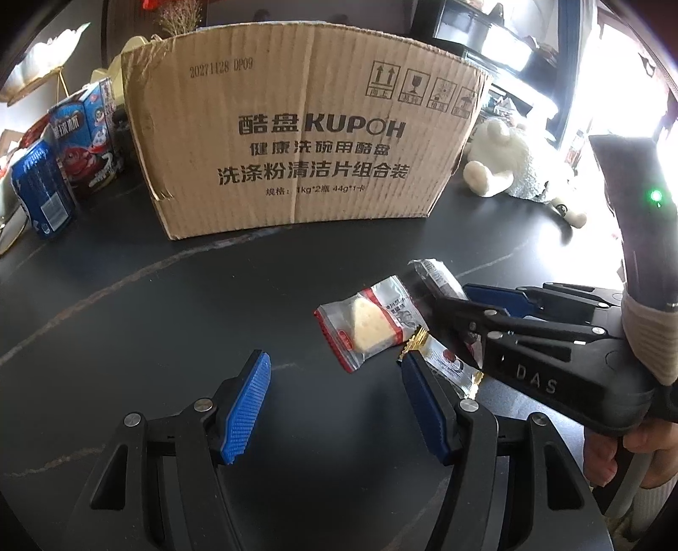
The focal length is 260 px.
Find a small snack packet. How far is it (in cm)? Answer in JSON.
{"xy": [377, 318], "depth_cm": 15.3}
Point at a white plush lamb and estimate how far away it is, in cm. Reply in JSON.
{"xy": [514, 161], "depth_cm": 27.3}
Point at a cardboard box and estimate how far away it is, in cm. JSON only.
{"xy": [255, 123], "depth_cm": 12.0}
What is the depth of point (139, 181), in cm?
22.1
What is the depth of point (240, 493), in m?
0.09
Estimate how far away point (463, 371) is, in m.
0.14
